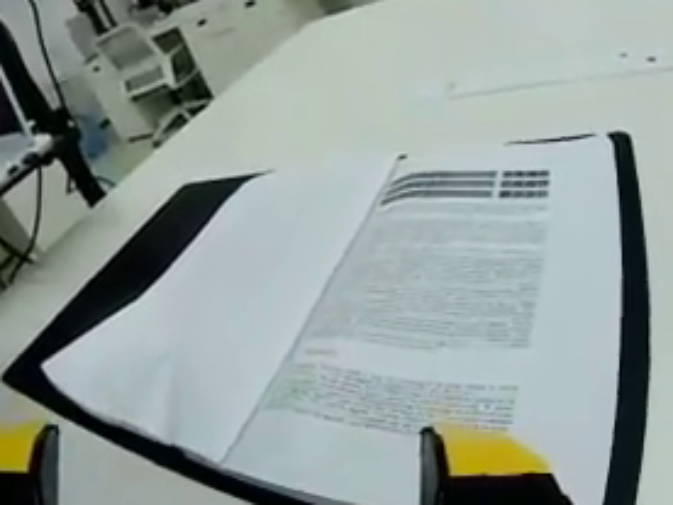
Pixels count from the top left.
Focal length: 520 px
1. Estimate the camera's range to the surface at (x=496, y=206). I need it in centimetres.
34.1
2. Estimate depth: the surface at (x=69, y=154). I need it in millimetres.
696
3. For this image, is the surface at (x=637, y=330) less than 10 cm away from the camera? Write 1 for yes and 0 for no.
0
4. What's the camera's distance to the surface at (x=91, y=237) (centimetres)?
59.0
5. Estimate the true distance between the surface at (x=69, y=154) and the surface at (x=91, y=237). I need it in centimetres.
19.6
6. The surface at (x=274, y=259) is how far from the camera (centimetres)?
39.3
